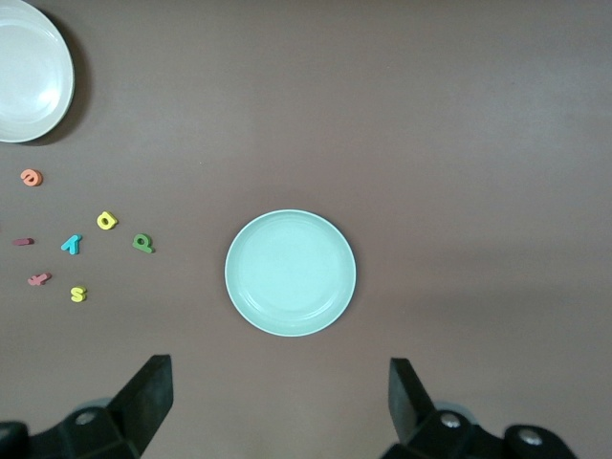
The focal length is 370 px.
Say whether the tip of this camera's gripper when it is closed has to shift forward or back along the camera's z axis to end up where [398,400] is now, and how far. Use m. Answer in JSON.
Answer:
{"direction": "back", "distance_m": 0.032}

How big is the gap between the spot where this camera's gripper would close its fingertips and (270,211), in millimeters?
421

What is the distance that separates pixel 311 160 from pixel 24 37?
0.450 meters

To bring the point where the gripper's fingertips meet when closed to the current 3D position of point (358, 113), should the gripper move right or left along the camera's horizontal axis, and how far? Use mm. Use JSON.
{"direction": "right", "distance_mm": 84}

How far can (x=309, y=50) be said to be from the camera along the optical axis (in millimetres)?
532

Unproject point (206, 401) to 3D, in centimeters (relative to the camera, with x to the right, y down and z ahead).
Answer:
(-17.4, 29.0, 62.6)

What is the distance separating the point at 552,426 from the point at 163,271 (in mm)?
689

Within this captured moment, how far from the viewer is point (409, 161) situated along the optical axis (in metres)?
0.552

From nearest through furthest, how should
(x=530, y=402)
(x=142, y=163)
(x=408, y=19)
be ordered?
1. (x=408, y=19)
2. (x=142, y=163)
3. (x=530, y=402)

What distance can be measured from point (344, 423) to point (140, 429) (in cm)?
57.8

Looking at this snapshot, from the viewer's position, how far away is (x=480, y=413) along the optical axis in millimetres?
612

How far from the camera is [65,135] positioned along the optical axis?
1.846ft

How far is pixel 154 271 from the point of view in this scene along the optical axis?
0.593 metres

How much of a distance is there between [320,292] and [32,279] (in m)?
0.468

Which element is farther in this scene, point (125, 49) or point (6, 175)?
point (6, 175)

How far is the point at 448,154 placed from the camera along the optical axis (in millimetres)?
548

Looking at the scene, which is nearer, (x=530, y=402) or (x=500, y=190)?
(x=500, y=190)

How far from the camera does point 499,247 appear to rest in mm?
567

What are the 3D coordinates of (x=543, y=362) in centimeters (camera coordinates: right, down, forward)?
(38.2, 21.4, 59.4)

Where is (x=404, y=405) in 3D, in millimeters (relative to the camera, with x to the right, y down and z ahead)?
(32, 59, 123)

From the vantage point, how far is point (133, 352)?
0.617 m

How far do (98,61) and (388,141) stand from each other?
0.447 meters

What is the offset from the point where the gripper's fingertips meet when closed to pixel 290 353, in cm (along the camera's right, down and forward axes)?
(-1.9, 14.1, 44.3)

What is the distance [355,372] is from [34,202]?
58.2 cm

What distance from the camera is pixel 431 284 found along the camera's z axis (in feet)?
1.904

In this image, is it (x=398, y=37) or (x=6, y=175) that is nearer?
(x=398, y=37)

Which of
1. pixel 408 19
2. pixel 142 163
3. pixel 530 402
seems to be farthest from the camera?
pixel 530 402
